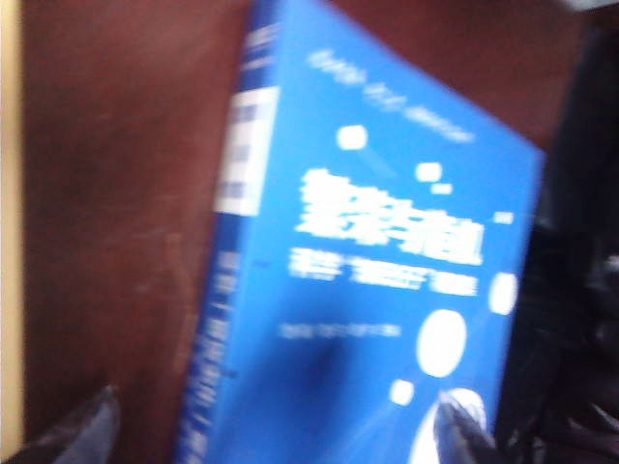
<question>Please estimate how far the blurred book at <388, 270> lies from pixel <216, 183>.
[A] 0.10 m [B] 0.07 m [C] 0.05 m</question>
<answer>[B] 0.07 m</answer>
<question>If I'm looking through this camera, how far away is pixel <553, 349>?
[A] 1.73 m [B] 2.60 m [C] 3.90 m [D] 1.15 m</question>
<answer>[D] 1.15 m</answer>
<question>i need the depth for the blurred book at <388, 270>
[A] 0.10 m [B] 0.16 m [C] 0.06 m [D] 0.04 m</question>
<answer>[B] 0.16 m</answer>
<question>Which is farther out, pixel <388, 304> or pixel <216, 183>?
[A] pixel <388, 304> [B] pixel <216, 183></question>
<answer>[A] pixel <388, 304></answer>
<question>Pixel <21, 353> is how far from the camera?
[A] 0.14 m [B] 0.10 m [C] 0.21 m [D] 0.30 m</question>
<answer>[B] 0.10 m</answer>
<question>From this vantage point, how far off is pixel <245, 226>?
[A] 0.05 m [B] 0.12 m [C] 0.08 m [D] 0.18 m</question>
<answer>[B] 0.12 m</answer>
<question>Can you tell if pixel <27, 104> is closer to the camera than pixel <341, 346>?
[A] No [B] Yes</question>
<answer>[B] Yes</answer>
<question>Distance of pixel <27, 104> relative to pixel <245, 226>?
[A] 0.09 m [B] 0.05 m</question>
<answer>[B] 0.05 m</answer>
